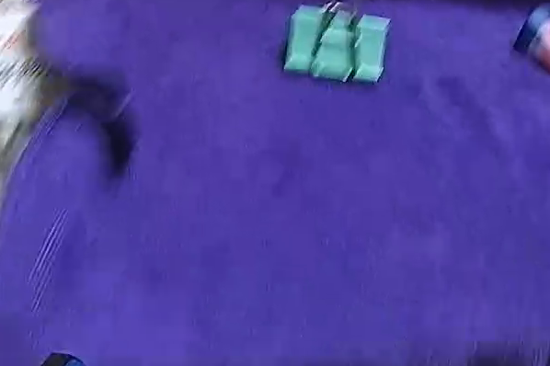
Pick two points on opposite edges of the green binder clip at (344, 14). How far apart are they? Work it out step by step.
Physical size ≈ 4.0 cm
Edges: (297, 9), (388, 20)
Apparent size = √((388 - 297)² + (20 - 9)²) = 92 px
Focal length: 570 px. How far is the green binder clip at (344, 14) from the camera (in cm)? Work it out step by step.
Depth = focal length × physical size / apparent size = 570 × 4.0 / 92 = 24.8 cm
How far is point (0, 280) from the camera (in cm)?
13.9
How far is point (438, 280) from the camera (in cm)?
19.5
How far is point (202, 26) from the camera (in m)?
0.25
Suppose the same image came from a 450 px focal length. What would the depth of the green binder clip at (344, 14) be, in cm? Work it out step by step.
Depth = focal length × physical size / apparent size = 450 × 4.0 / 92 = 19.6 cm
